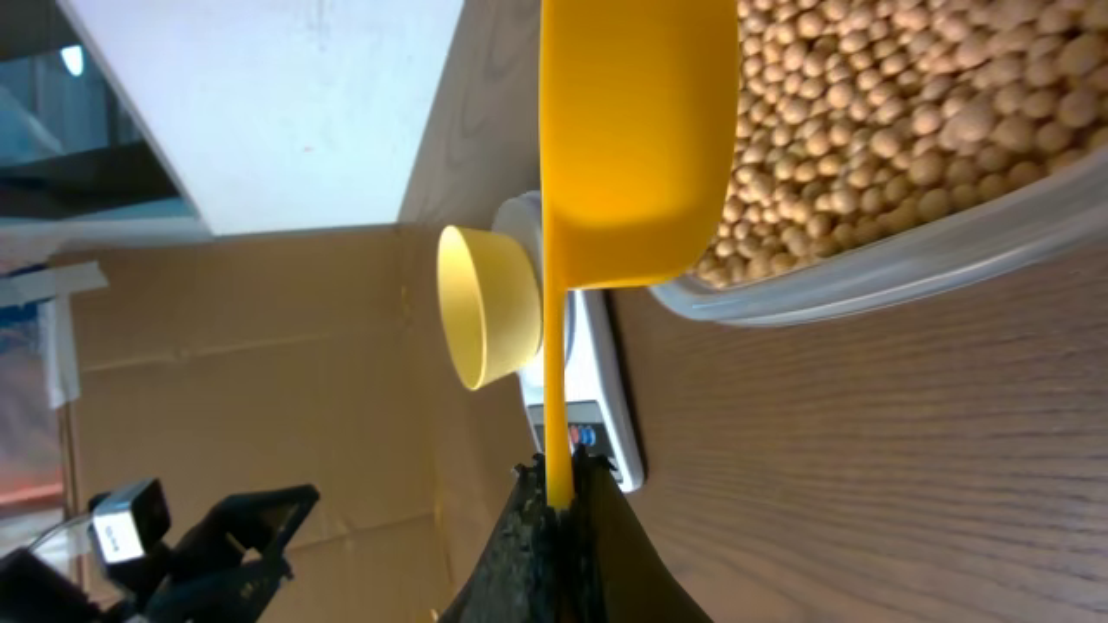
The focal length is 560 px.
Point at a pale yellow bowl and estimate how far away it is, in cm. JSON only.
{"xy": [490, 303], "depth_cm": 35.5}
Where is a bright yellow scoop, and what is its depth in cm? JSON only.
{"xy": [641, 54], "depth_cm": 9.0}
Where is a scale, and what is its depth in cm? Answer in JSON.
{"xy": [598, 414], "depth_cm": 36.3}
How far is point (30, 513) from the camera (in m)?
0.914
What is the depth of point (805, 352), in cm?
22.8
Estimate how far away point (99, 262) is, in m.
1.009
